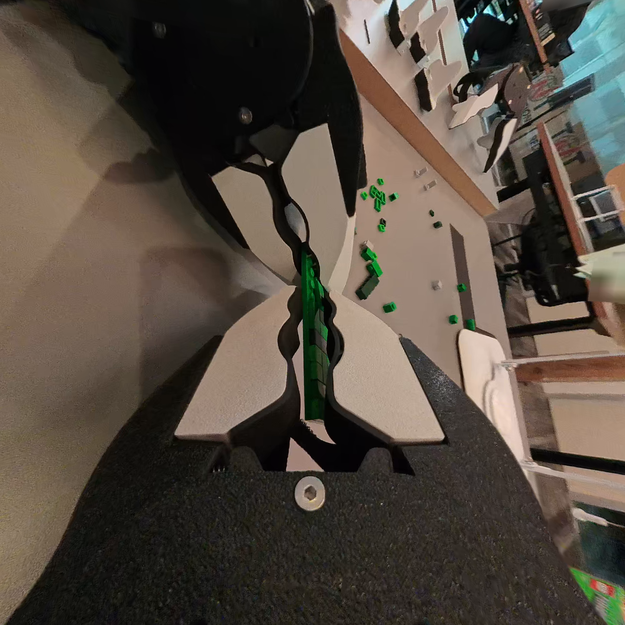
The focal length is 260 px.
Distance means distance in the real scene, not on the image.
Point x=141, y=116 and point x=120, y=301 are 4.7 inches apart.
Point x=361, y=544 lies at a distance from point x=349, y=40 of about 17.2 inches.
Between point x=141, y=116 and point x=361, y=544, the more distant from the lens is point x=141, y=116.
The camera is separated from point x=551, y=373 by 75.0 inches.
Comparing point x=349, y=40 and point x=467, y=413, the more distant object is point x=349, y=40.
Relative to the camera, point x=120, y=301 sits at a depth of 5.4 inches.
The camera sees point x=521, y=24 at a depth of 81.6 inches.
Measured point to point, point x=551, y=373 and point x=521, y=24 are 107.3 inches apart.
